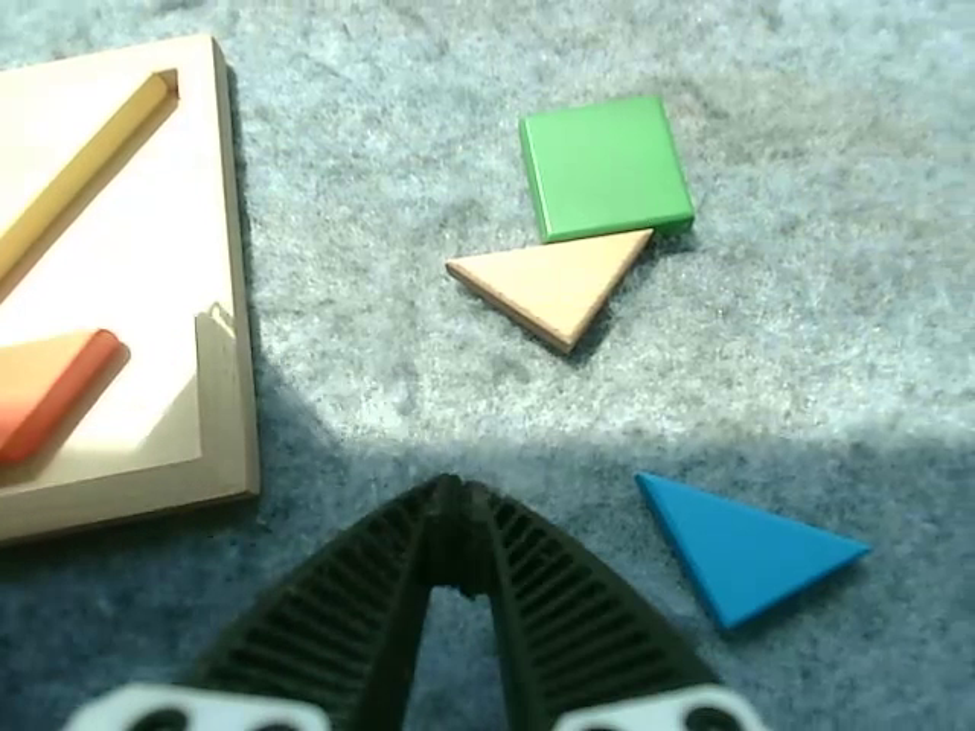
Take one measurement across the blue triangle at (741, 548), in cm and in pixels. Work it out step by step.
Real size ~ 2.4 cm
Opposite edges: (718, 621), (755, 507)
Size in pixels = sqrt((755 - 718)**2 + (621 - 507)**2) = 120 px
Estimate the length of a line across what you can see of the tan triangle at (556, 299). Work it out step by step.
Real size ~ 2.5 cm
Opposite edges: (548, 245), (565, 352)
Size in pixels = sqrt((565 - 548)**2 + (352 - 245)**2) = 108 px
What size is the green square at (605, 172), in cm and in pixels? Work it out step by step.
Real size ~ 3.5 cm
Opposite edges: (530, 185), (679, 160)
Size in pixels = sqrt((679 - 530)**2 + (185 - 160)**2) = 151 px
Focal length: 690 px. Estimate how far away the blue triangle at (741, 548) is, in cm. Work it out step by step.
Distance from the camera = focal length * real size / size in pixels = 690 * 2.4 / 120 = 13.8 cm
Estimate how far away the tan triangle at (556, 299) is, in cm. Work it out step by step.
Distance from the camera = focal length * real size / size in pixels = 690 * 2.5 / 108 = 16.0 cm
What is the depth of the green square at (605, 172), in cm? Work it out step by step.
Distance from the camera = focal length * real size / size in pixels = 690 * 3.5 / 151 = 16.0 cm
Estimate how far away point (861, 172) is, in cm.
17.0
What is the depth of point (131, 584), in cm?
14.8
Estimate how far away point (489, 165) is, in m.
0.17
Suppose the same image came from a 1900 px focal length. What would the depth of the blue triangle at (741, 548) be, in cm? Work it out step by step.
Distance from the camera = focal length * real size / size in pixels = 1900 * 2.4 / 120 = 38.0 cm
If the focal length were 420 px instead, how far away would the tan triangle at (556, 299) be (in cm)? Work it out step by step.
Distance from the camera = focal length * real size / size in pixels = 420 * 2.5 / 108 = 9.7 cm
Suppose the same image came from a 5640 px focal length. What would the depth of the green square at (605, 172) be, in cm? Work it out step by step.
Distance from the camera = focal length * real size / size in pixels = 5640 * 3.5 / 151 = 130.7 cm
